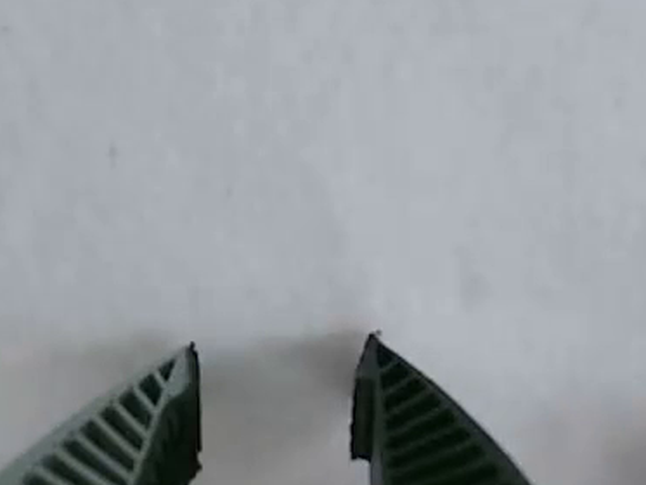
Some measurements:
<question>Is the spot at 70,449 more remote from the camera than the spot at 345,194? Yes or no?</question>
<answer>No</answer>
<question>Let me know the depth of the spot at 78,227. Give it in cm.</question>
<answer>12.3 cm</answer>
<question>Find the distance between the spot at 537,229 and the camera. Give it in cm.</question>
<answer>13.1 cm</answer>
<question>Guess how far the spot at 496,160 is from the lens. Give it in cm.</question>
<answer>12.8 cm</answer>
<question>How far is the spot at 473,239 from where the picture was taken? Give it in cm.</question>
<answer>13.0 cm</answer>
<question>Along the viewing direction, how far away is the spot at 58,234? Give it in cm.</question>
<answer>12.2 cm</answer>
